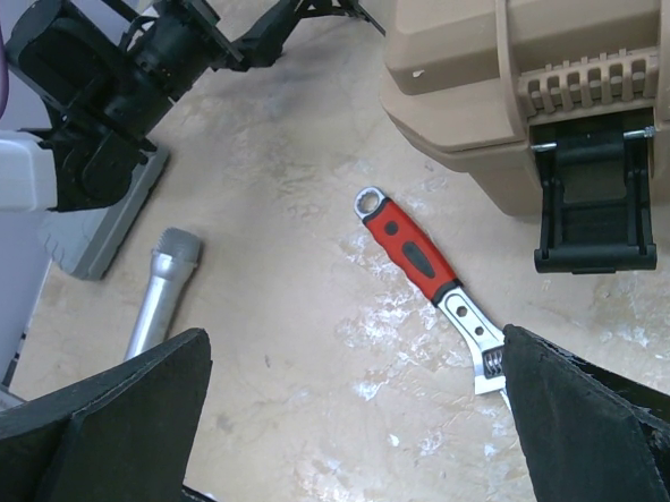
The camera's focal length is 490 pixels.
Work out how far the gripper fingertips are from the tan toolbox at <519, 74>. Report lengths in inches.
Around 5.7 in.
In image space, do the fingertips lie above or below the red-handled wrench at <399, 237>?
Below.
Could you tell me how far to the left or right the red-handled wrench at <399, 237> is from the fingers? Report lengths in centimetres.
3.9 cm to the right.
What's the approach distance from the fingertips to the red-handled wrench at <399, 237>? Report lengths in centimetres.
Around 23.3 cm.
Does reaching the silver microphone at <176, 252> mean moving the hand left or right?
Left.
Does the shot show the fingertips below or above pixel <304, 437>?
Above.
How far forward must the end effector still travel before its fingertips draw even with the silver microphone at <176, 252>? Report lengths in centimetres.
Around 29.8 cm.
